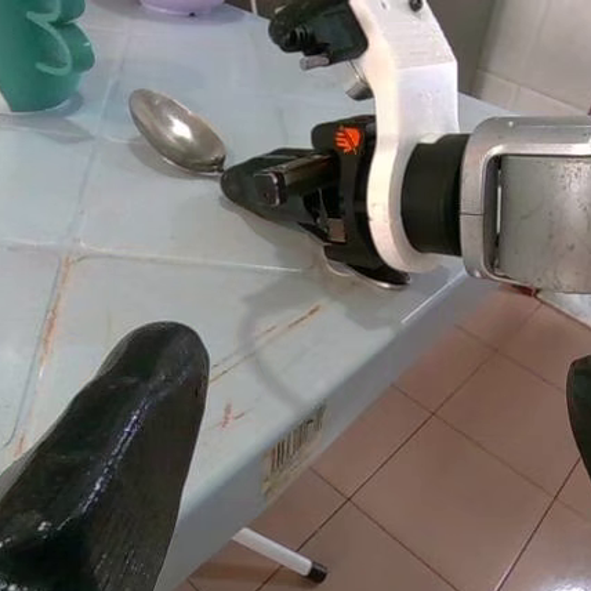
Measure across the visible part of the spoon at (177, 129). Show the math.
Physical size ~ 3.0 cm
Edges: (160, 154), (190, 112)
Size in the image = sqrt((190 - 160)**2 + (154 - 112)**2) = 52 px
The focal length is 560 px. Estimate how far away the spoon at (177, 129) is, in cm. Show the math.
Distance = focal length * physical size / size in the image = 560 * 3.0 / 52 = 32.3 cm
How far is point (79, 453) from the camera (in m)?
0.063
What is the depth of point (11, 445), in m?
0.166
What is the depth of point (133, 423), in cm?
6.9
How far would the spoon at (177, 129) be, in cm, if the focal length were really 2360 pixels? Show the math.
Distance = focal length * physical size / size in the image = 2360 * 3.0 / 52 = 136.2 cm
